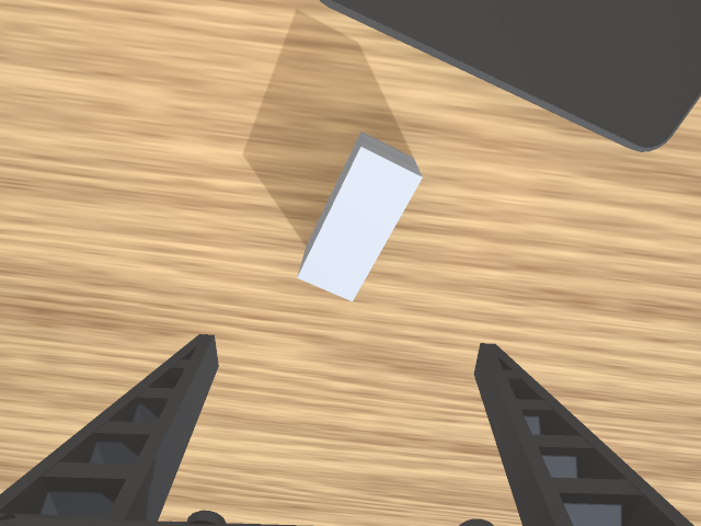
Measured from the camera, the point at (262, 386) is 23 cm away.
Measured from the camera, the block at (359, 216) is 16 cm away.
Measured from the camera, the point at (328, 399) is 23 cm away.
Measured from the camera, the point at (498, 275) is 20 cm away.
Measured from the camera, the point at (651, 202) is 18 cm away.
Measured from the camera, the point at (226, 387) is 23 cm away.
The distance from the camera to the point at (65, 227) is 19 cm.
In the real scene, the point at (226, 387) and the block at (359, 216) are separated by 13 cm, point to point.
